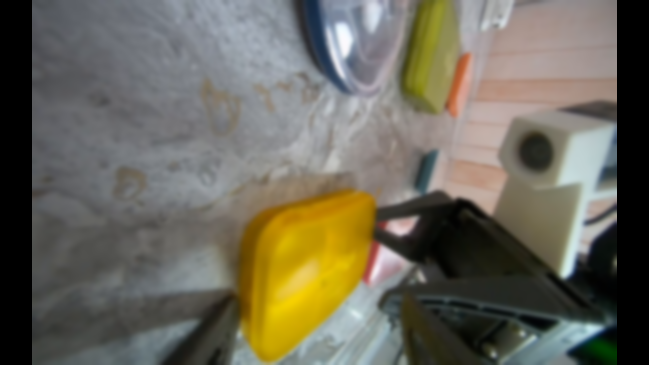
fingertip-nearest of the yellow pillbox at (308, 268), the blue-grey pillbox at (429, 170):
The yellow pillbox
